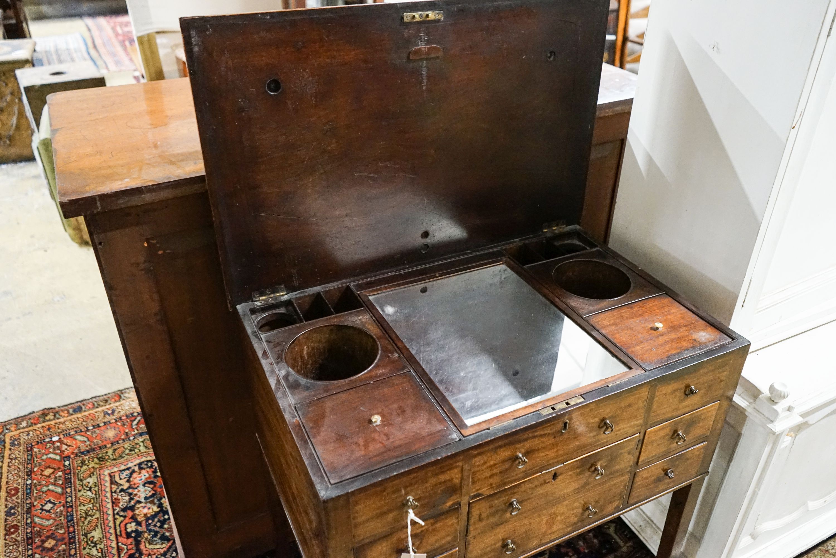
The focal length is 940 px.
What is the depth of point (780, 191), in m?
1.607
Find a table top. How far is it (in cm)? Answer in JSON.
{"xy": [165, 140], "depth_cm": 175.6}
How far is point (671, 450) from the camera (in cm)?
165.9
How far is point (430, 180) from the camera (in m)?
1.712
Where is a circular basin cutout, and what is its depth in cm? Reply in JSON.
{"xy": [332, 352], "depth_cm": 164.4}
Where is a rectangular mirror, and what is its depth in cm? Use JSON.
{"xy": [491, 341], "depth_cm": 168.8}
